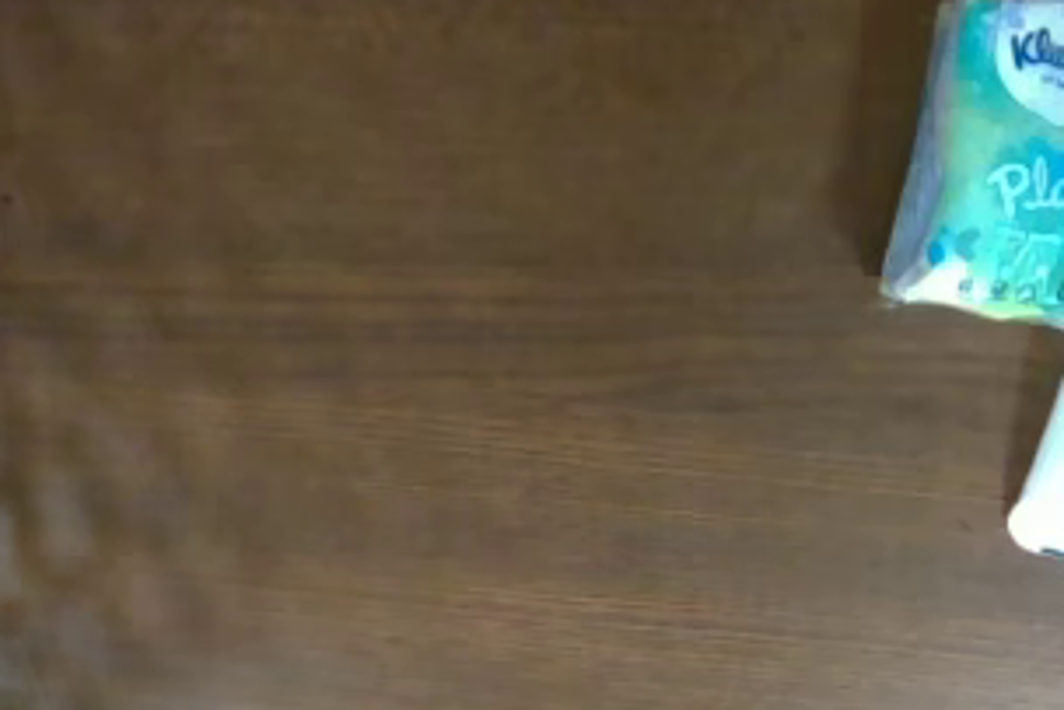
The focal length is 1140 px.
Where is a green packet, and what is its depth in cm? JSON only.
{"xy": [1044, 85], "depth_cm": 26.1}
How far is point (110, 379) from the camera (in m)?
0.324
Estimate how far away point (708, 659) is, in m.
0.327
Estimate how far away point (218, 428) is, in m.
0.324
